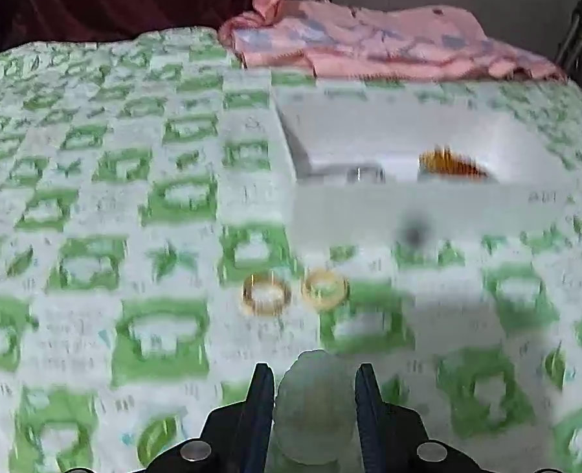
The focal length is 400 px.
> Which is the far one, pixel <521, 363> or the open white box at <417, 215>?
The farther one is the open white box at <417, 215>.
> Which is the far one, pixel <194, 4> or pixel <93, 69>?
The farther one is pixel <194, 4>.
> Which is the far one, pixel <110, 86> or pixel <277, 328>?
The farther one is pixel <110, 86>.
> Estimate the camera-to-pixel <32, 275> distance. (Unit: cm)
18.9 centimetres or so.
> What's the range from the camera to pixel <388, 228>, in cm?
Looks like 21.2 centimetres.
